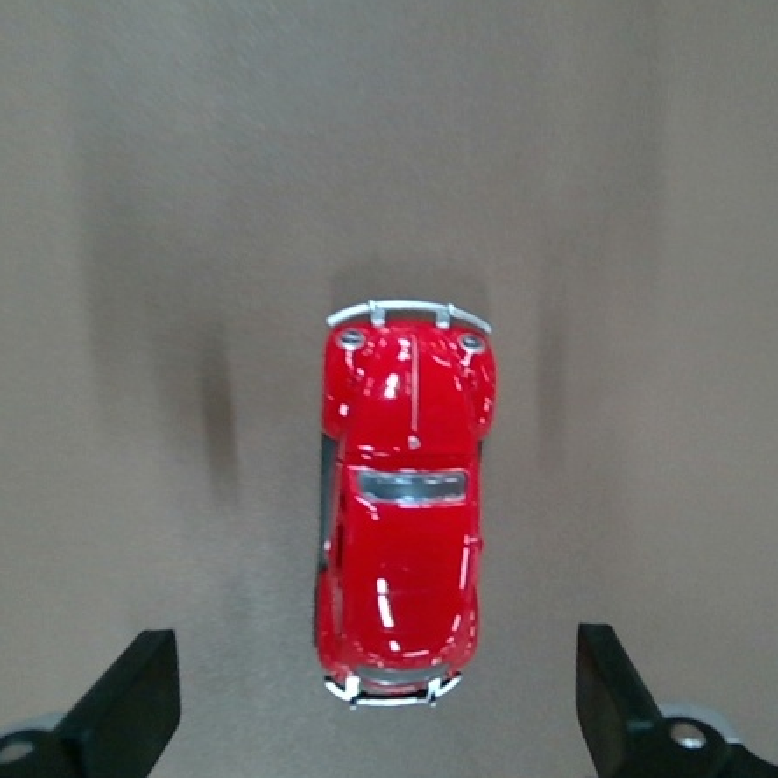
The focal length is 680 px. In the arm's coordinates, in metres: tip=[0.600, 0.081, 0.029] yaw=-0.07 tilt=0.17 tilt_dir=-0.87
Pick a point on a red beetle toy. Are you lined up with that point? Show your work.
Red beetle toy: at (402, 526)
Spot straight below the gripper: (381, 641)
Gap right in the picture ≈ 0.006 m
Gap up in the picture ≈ 0.030 m
Picture right, in the arm's axes = (cos(yaw), sin(yaw)) = (cos(-0.07), sin(-0.07)) = (0.998, -0.070)
Picture up, in the arm's axes = (-sin(yaw), cos(yaw)) = (0.070, 0.998)
Move = gap right × picture right + gap up × picture up = 0.006 × (0.998, -0.070) + 0.030 × (0.070, 0.998) = (0.008, 0.030) m
Target = tip + move = (0.600, 0.081) + (0.008, 0.030) = (0.608, 0.111) m
Distance to move = √(0.008² + 0.030²) = 0.031 m
Lined up (within 0.02 m)? 0.031 ≥ 0.02, so no
